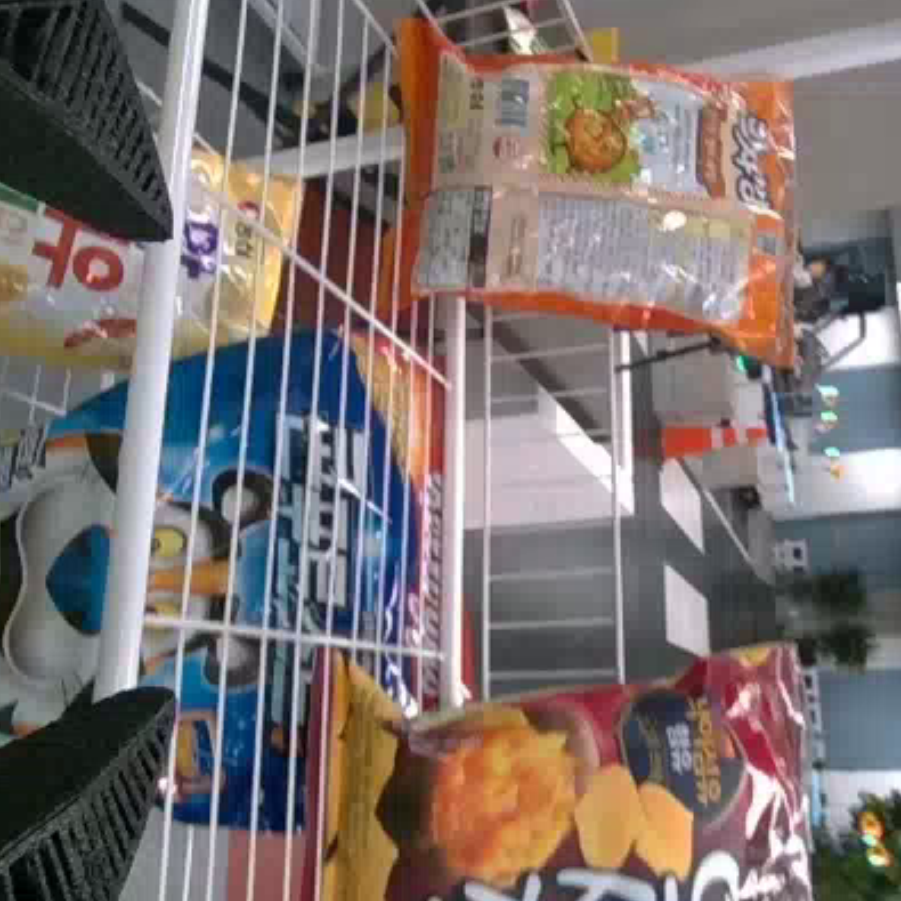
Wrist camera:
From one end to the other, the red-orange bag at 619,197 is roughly 215 mm.
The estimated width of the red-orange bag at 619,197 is 136 mm.
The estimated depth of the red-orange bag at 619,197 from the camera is 472 mm.
